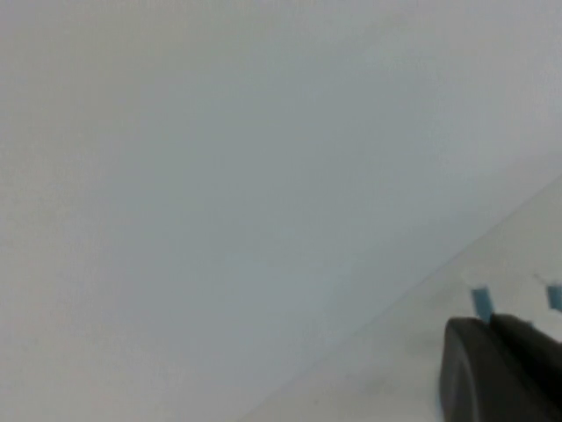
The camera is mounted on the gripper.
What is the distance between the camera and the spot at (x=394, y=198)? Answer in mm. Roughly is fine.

approximately 632 millimeters

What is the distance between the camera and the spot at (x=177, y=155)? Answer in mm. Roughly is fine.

approximately 490 millimeters

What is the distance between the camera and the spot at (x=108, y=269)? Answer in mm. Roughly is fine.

approximately 488 millimeters

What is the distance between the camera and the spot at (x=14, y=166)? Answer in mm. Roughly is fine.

approximately 432 millimeters

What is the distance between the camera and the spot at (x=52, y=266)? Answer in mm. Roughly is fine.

approximately 465 millimeters

